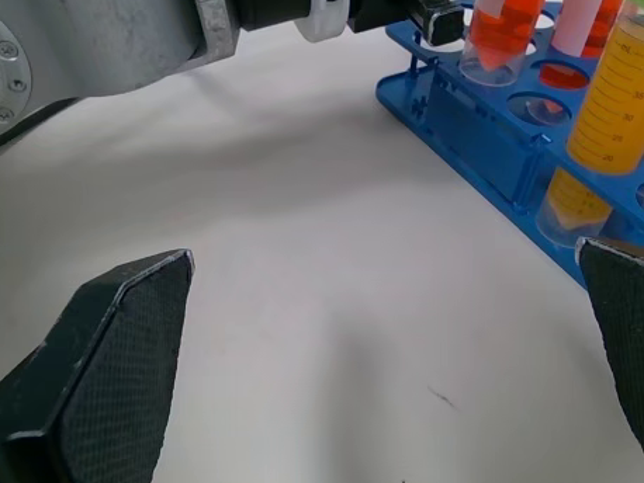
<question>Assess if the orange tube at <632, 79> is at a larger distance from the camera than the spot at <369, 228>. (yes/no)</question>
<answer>No.</answer>
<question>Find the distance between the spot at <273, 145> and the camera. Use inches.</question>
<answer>11.0 in, roughly.</answer>
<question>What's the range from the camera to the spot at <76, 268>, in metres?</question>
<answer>That's 0.215 m.</answer>
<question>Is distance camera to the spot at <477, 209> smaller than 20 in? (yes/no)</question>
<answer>Yes.</answer>
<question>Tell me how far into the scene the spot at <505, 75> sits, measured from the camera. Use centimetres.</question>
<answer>Looks like 25.1 cm.</answer>
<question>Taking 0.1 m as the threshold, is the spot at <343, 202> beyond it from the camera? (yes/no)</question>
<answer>Yes.</answer>
